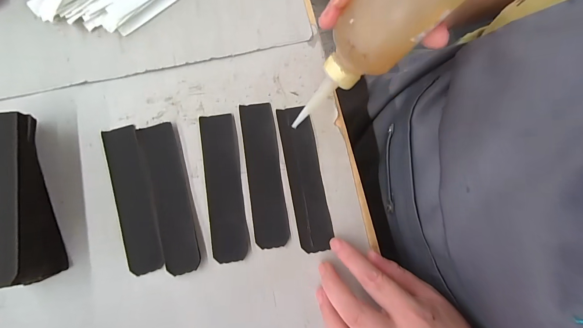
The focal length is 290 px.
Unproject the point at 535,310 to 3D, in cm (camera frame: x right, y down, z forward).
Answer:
(13.8, 8.3, 16.2)

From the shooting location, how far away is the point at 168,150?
11.02 inches

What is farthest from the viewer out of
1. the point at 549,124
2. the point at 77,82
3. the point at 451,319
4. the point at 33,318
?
the point at 77,82

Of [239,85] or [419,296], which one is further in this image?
[239,85]

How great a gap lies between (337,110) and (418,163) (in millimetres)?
93

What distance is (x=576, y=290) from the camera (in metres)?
0.147

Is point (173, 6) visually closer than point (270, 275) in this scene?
No

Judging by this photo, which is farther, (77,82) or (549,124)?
(77,82)

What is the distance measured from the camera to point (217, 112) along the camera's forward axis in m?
0.287

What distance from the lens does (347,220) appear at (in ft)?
0.884

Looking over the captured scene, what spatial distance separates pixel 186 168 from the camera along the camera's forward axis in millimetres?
275

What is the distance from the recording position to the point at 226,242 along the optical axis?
0.263m

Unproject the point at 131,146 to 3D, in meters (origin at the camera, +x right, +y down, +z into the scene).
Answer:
(-0.157, -0.017, 0.280)

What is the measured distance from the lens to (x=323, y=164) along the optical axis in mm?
281

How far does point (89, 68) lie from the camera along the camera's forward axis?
0.967 feet

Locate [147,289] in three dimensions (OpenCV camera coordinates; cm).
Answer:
(-12.8, 11.1, 25.4)

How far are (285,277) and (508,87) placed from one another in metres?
0.219

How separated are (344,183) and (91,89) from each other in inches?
10.68

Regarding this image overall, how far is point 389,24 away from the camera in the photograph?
0.191 meters

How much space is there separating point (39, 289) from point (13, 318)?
30 millimetres

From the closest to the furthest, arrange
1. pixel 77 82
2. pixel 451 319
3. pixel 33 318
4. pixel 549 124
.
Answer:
pixel 549 124, pixel 451 319, pixel 33 318, pixel 77 82

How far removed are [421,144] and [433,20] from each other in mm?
117

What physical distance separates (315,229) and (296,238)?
19mm
